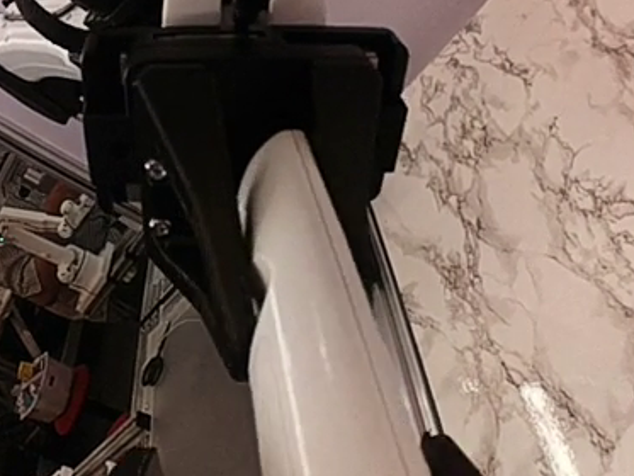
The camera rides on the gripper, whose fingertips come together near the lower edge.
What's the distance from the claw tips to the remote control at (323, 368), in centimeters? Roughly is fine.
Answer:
Around 2 centimeters, I'd say.
